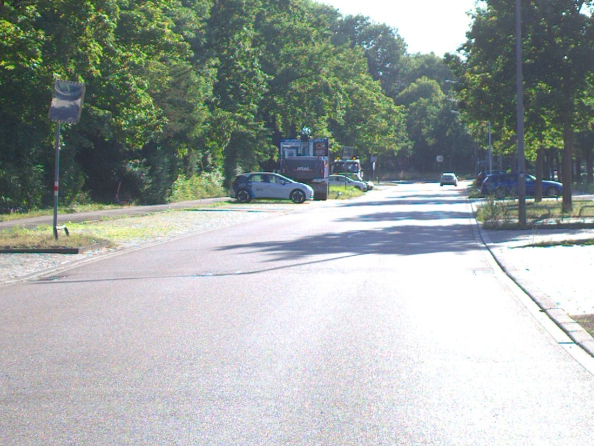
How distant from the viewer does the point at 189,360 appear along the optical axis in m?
15.3

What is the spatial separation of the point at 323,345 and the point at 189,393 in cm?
385

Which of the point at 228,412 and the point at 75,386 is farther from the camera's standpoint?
the point at 75,386

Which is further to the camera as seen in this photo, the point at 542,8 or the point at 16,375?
the point at 542,8

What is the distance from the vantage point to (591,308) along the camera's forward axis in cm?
2112

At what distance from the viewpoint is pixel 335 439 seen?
425 inches

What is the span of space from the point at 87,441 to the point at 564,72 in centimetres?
4855

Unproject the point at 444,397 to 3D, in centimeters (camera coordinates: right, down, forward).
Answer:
(103, 120, 1290)

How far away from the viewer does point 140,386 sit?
13.4 m

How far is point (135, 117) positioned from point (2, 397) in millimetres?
62496

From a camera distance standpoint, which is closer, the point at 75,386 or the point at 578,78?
the point at 75,386

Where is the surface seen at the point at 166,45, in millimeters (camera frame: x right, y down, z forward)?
(-5109, -6885, 72172)

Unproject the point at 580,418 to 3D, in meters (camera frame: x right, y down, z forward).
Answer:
(1.81, 1.24, 11.80)

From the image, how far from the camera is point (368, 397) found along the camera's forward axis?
42.0 ft

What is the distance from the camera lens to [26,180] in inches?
2454

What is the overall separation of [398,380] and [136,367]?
2.26m

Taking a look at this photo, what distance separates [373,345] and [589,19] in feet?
137

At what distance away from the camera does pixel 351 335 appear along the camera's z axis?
17.8 meters

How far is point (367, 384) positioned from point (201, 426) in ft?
8.38

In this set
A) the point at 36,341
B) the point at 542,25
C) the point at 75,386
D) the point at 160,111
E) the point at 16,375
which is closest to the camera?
the point at 75,386

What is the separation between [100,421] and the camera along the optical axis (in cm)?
1163

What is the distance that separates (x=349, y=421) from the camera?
11.6m

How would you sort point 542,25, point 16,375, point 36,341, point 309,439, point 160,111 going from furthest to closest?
point 160,111, point 542,25, point 36,341, point 16,375, point 309,439
